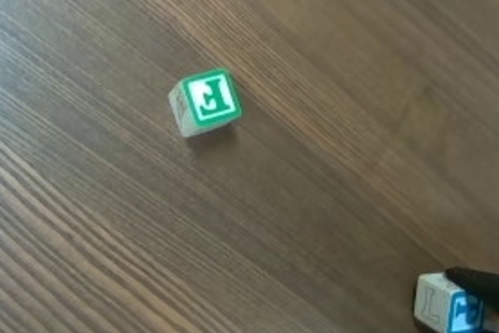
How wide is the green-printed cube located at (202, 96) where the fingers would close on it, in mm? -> 38
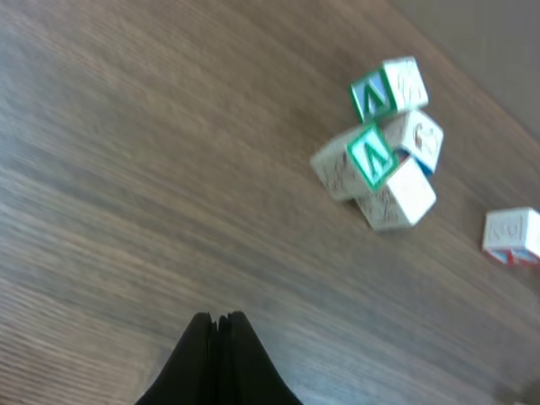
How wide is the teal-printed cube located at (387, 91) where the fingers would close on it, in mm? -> 28
